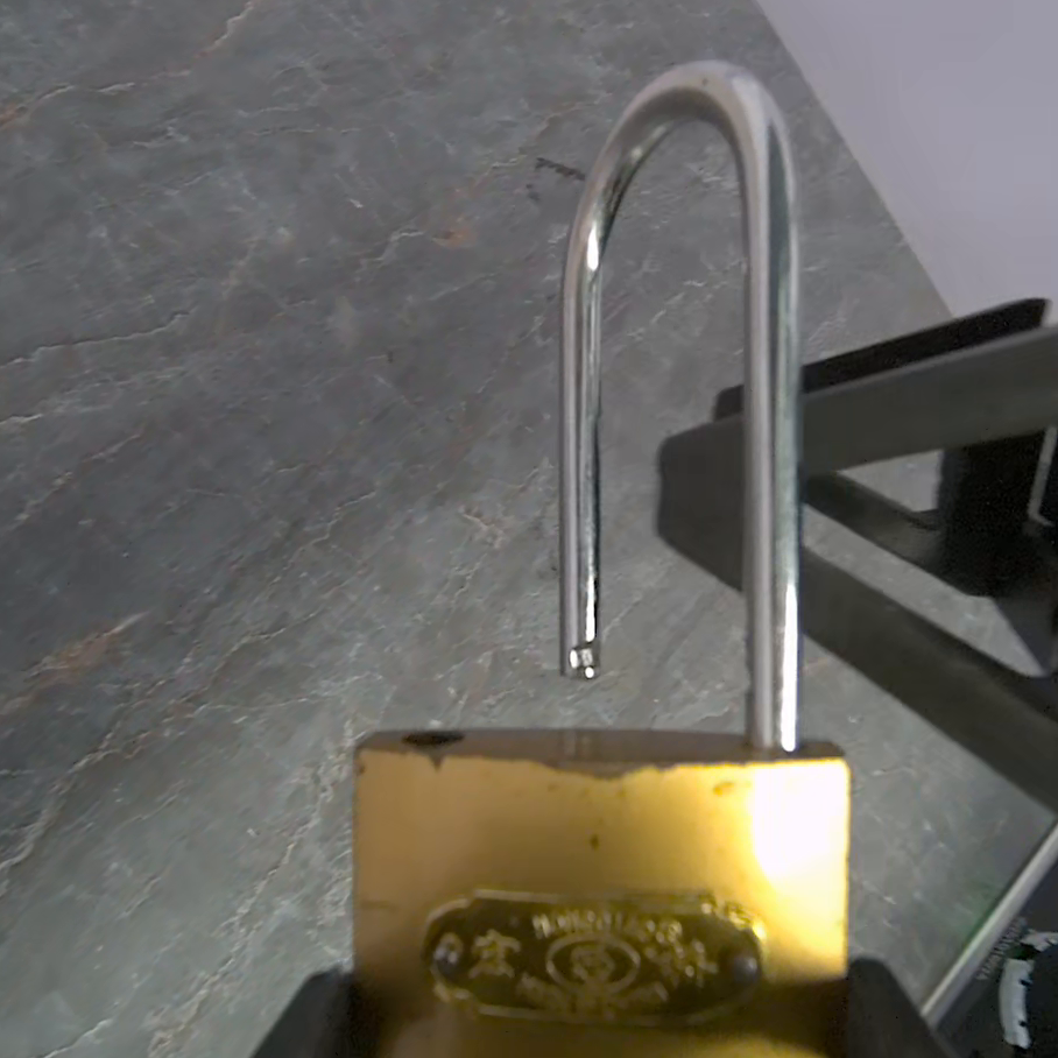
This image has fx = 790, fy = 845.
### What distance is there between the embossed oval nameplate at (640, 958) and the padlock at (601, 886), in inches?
0.3 inches.

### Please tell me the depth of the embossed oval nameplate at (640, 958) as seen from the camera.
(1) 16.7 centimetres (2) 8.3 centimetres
2

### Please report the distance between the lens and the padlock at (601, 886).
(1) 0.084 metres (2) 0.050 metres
1

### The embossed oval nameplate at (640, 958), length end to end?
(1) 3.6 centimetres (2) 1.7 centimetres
1

